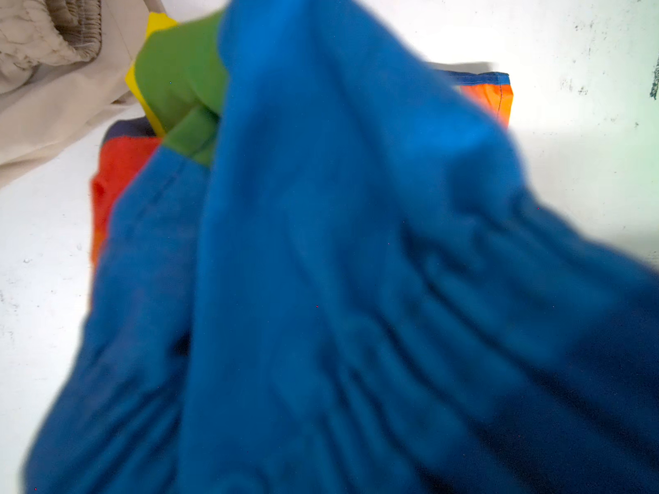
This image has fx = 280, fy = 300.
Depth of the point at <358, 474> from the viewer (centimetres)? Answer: 6.2 cm
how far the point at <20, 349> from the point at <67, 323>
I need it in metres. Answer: 0.037 m
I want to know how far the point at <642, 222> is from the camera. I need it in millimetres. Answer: 339 mm
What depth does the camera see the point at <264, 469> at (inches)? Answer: 3.8 in
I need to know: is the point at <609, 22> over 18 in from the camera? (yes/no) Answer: no
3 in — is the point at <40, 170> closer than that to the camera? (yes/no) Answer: no
